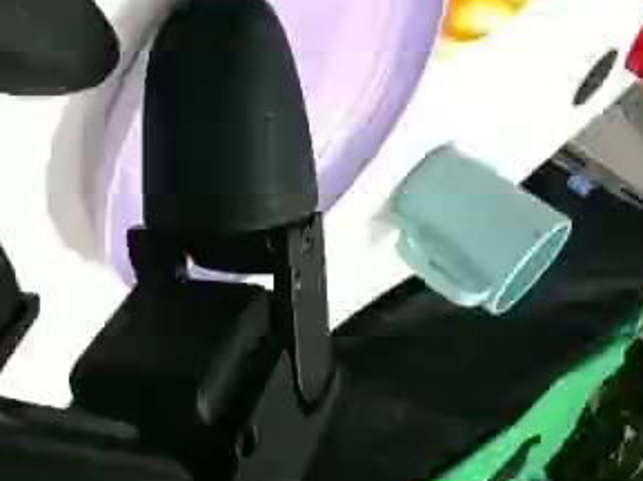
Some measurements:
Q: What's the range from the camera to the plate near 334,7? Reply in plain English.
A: Looks like 15.0 inches.
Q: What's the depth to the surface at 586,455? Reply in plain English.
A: The camera is 153.5 inches from the surface at 586,455.
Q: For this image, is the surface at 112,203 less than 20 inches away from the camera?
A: Yes
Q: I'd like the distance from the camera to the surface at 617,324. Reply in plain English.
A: It's roughly 44.4 inches from the lens.
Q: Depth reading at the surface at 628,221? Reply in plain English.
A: The surface at 628,221 sits about 47.6 inches away.
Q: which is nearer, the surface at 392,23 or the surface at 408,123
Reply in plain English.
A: The surface at 392,23 is in front.
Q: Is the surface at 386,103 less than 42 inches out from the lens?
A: Yes
